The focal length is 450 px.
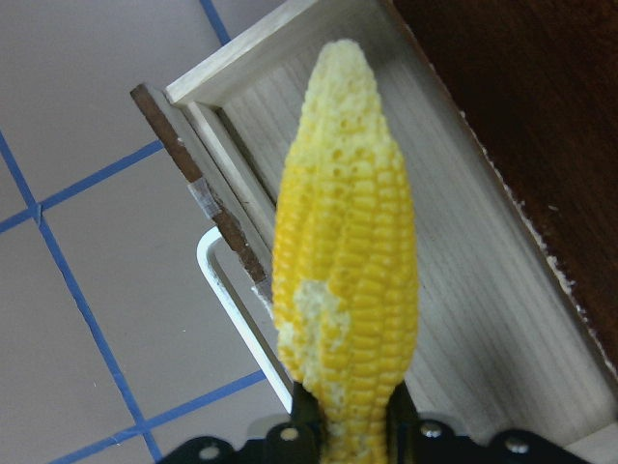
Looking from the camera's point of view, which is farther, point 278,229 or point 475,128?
point 475,128

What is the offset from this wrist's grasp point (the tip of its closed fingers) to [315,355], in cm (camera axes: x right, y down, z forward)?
(-1.1, -2.4, -3.6)

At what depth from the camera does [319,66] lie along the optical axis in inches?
5.27

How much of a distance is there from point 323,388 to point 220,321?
12.48 inches

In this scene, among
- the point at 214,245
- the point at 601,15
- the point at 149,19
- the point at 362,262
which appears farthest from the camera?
the point at 149,19

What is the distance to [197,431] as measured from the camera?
43.7cm

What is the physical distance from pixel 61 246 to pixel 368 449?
41.6cm

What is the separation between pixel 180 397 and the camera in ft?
1.429

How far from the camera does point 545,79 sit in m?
0.196

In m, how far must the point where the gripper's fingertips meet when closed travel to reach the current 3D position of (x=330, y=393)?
0.038

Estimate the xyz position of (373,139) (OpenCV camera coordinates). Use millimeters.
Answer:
(17, -26, 123)

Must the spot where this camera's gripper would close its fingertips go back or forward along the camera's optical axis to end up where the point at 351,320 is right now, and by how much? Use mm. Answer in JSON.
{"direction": "back", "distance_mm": 40}

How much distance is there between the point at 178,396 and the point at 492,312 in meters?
0.305

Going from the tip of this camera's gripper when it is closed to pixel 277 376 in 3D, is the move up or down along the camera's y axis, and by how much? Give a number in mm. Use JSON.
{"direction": "down", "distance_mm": 30}

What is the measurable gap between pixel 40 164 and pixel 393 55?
1.150ft

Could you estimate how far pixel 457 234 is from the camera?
0.295 metres

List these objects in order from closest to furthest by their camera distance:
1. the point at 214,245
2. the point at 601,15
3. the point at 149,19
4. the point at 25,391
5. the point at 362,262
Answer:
the point at 362,262, the point at 601,15, the point at 214,245, the point at 149,19, the point at 25,391

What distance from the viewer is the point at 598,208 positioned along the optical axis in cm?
19.7

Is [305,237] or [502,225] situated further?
[502,225]

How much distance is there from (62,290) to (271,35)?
338 mm

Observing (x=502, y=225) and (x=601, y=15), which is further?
(x=502, y=225)

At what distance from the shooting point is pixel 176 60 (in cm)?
41.3

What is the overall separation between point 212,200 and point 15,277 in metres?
0.325

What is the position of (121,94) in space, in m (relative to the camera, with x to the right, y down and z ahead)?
(-0.179, -0.131, 0.421)

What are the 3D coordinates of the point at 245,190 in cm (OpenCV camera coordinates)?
(-3.9, -2.5, 26.4)

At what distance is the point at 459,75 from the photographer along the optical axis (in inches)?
7.83

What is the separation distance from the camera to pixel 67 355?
44.1 centimetres
